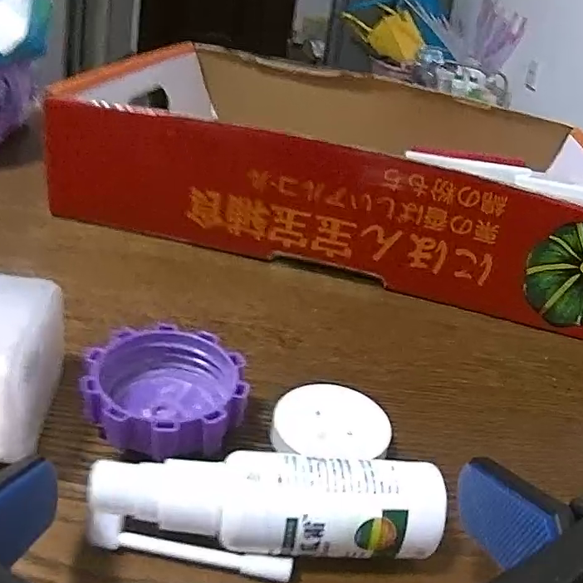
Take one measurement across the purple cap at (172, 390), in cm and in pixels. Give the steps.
Actual span ≈ 5.3 cm
Edge pixels: (82, 395), (249, 387)
Span in pixels = √((249 - 82)² + (395 - 387)²) = 167 px
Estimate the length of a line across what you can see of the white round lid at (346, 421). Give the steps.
Actual span ≈ 4.1 cm
Edge pixels: (271, 418), (391, 423)
Span in pixels = √((391 - 271)² + (423 - 418)²) = 120 px
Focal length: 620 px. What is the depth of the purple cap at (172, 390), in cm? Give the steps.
Distance = focal length × actual span / span in pixels = 620 × 5.3 / 167 = 19.7 cm
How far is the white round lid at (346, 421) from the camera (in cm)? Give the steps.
Distance = focal length × actual span / span in pixels = 620 × 4.1 / 120 = 21.2 cm
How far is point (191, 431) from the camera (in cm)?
18.1
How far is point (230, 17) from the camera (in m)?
4.19
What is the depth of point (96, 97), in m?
0.34
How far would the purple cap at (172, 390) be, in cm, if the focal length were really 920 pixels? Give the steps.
Distance = focal length × actual span / span in pixels = 920 × 5.3 / 167 = 29.2 cm
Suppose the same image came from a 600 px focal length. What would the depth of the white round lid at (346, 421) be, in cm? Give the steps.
Distance = focal length × actual span / span in pixels = 600 × 4.1 / 120 = 20.5 cm
